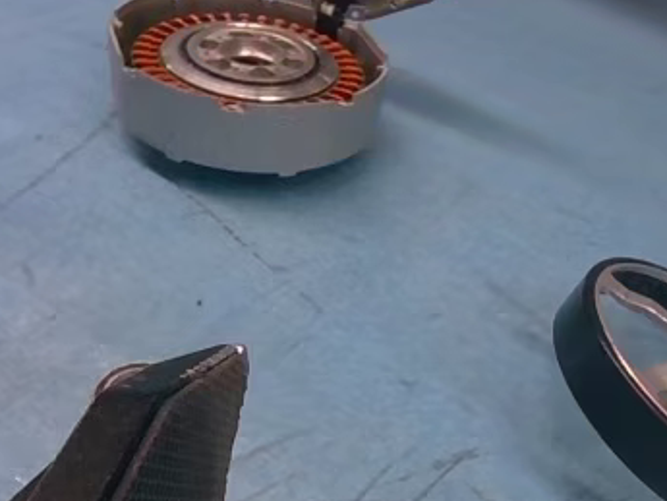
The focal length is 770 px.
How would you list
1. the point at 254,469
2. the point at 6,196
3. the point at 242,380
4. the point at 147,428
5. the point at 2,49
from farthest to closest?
the point at 2,49
the point at 6,196
the point at 254,469
the point at 242,380
the point at 147,428

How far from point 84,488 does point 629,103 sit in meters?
0.35

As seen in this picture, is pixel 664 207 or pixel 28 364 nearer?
pixel 28 364

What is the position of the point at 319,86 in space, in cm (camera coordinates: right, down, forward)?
(-0.4, -5.5, 26.2)

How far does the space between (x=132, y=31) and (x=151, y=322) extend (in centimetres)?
11.0

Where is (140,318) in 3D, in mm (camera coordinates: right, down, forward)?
(-51, 18, 210)

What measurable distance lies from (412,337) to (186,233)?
7.6 cm

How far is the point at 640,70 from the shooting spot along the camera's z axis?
39.9 centimetres

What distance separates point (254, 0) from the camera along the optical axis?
0.976 ft

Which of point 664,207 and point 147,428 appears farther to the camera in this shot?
point 664,207

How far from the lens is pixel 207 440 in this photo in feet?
0.30

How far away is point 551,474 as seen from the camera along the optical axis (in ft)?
0.62

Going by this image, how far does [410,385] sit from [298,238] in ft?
0.21

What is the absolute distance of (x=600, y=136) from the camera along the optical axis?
332mm

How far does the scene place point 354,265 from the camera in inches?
9.43

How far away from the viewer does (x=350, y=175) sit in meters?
0.28

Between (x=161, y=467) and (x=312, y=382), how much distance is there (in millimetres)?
127

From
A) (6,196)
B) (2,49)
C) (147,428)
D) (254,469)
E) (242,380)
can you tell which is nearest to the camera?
(147,428)

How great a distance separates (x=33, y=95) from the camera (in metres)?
0.28

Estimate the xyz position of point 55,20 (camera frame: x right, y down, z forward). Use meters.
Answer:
(-0.110, -0.092, 0.322)

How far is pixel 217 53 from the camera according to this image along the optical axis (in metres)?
0.27

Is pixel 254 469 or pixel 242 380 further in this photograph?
pixel 254 469

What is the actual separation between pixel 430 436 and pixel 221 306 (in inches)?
2.70
